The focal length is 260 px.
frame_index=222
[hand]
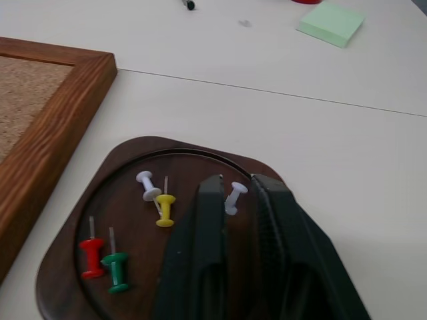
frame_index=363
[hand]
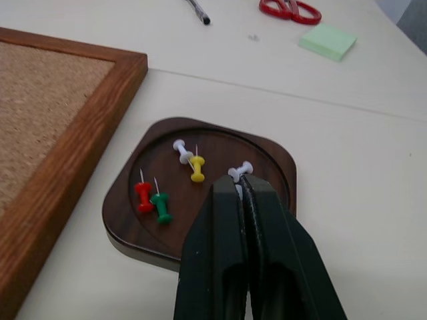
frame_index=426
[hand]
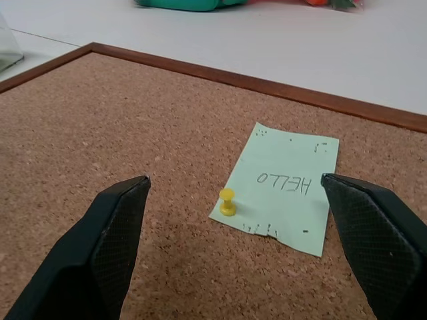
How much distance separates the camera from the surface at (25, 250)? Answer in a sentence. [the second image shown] It's about 104 mm away.
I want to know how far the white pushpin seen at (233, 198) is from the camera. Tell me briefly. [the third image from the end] 121 mm.
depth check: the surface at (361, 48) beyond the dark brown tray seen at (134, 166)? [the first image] Yes
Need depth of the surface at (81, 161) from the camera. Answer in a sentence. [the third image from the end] The surface at (81, 161) sits about 146 mm away.
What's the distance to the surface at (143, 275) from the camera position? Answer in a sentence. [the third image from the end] It's roughly 107 mm from the lens.
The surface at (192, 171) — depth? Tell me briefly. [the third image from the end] Estimated at 140 mm.
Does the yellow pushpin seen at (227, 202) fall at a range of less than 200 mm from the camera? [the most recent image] Yes
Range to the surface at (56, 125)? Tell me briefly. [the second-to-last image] Depth: 156 mm.
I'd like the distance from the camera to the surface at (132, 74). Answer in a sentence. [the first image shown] The surface at (132, 74) sits about 201 mm away.
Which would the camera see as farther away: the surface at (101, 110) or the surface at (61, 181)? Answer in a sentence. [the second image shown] The surface at (101, 110) is deeper.
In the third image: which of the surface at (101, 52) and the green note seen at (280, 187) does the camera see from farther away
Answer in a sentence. The surface at (101, 52) is the farther one.
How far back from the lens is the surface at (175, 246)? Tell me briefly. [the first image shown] Approximately 67 mm.
